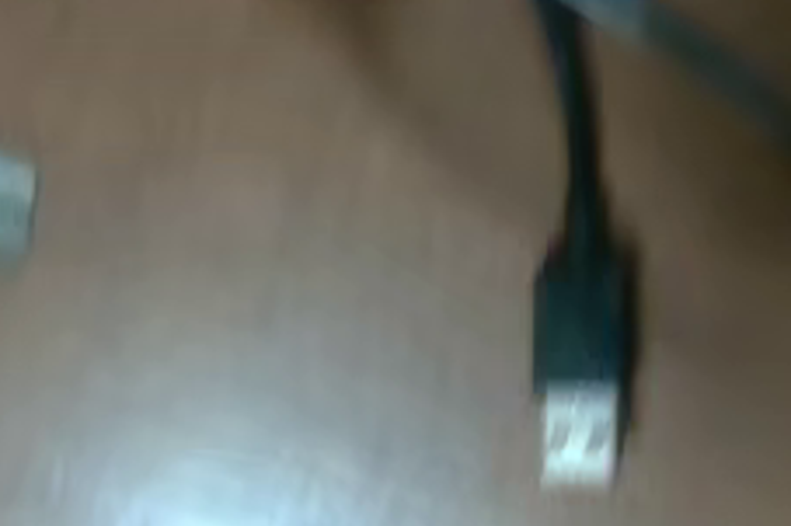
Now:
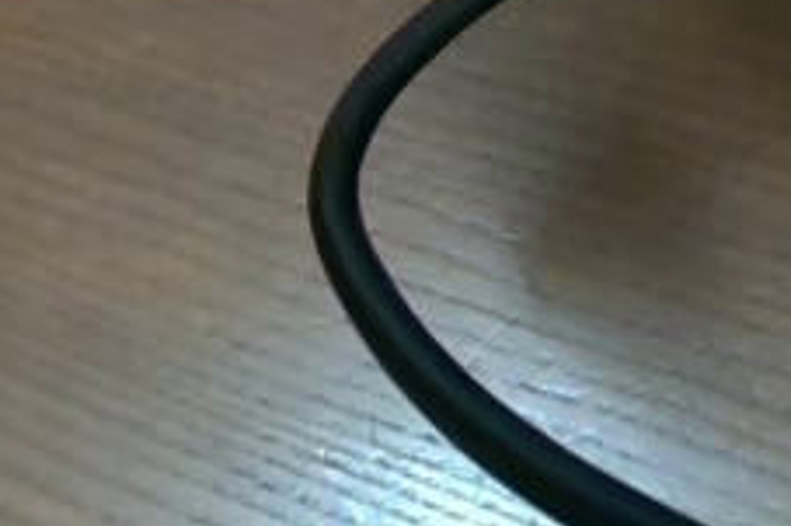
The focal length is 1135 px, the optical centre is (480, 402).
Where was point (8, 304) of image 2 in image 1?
out of view
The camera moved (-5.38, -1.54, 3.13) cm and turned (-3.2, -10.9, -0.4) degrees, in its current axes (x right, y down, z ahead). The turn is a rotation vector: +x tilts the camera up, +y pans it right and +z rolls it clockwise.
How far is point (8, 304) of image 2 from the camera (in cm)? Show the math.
In image 1: out of view, so can't triangulate
Depth ~ 19.4 cm
